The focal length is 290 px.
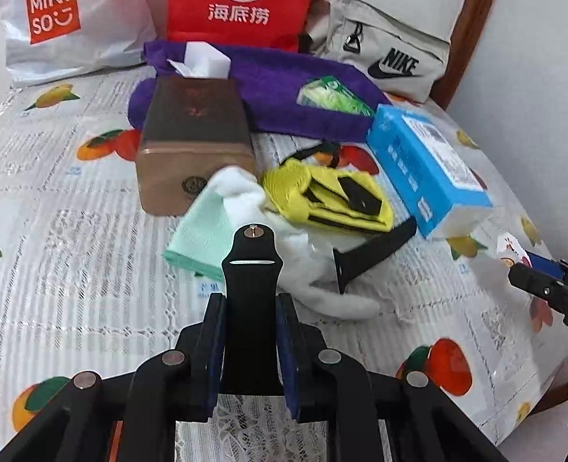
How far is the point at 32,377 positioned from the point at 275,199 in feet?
0.65

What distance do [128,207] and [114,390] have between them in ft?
0.56

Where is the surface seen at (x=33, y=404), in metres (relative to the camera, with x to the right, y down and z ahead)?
(-0.142, 0.104, 0.097)

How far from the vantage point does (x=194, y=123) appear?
18.7 centimetres

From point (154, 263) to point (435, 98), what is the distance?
86.8 cm

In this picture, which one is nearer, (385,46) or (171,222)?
(171,222)

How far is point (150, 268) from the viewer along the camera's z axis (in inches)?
6.99

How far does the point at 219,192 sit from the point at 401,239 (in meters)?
0.17

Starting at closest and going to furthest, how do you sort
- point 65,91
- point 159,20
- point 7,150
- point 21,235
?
point 21,235
point 7,150
point 65,91
point 159,20

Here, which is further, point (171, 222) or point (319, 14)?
point (319, 14)

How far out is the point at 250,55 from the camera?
0.41 metres

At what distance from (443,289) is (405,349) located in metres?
0.08

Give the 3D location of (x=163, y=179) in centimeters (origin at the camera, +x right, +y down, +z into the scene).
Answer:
(-8.0, -3.4, 18.1)

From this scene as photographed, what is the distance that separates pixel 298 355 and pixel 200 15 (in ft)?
1.58

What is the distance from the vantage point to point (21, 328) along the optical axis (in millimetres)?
121

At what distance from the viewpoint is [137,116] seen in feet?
0.81

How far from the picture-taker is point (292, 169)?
205 millimetres

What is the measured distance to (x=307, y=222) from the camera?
185mm

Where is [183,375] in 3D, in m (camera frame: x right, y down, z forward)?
(-0.027, 0.041, 0.071)

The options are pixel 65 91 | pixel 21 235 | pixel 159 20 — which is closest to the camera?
pixel 21 235

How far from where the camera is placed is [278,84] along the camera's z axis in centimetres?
39.5

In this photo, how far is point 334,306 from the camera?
187mm
